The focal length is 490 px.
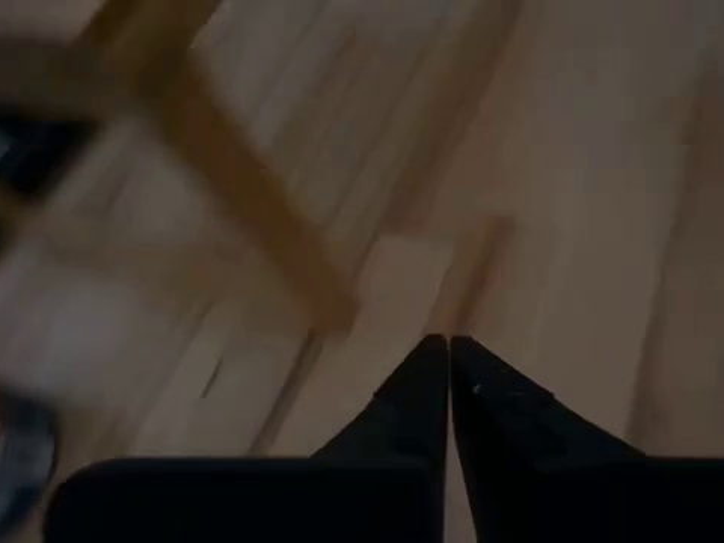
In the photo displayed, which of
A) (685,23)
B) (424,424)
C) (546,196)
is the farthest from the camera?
(685,23)

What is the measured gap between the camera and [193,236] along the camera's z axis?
0.960 ft

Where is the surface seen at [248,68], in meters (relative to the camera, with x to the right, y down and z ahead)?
(-0.080, -0.144, 0.356)

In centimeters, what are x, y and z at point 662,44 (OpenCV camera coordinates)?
(17.3, -13.1, 26.5)

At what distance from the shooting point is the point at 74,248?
1.011 feet

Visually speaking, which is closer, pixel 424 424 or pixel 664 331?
pixel 424 424

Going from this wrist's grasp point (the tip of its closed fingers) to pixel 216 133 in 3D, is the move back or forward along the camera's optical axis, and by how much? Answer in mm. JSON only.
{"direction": "forward", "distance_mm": 28}

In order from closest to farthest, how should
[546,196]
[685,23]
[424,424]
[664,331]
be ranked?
[424,424], [664,331], [546,196], [685,23]

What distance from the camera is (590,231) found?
224 mm

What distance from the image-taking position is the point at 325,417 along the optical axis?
0.718ft

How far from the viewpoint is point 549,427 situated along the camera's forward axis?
6.4 centimetres

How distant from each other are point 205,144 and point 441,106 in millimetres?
189

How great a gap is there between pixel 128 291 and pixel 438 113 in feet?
0.667

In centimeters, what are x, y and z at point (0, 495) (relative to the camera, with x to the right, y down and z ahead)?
(-15.5, 9.7, 22.3)

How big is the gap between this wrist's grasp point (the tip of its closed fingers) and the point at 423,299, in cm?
12.5

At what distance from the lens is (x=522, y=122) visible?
26.6 centimetres

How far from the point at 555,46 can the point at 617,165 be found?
9.7 centimetres

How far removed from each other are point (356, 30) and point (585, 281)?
24.1 centimetres

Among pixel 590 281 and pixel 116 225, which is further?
pixel 116 225

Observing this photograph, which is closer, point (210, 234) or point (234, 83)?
point (210, 234)

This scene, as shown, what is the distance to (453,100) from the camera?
28.8 cm

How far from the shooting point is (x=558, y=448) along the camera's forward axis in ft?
0.191

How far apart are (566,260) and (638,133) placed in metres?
0.085

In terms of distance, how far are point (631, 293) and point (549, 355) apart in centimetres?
4.6

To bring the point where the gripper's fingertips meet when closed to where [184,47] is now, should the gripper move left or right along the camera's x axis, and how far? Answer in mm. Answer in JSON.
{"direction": "left", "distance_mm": 62}

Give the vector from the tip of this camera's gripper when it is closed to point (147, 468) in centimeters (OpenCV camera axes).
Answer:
(-3.6, -0.6, -7.2)

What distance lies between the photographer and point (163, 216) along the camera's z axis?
30.8 cm
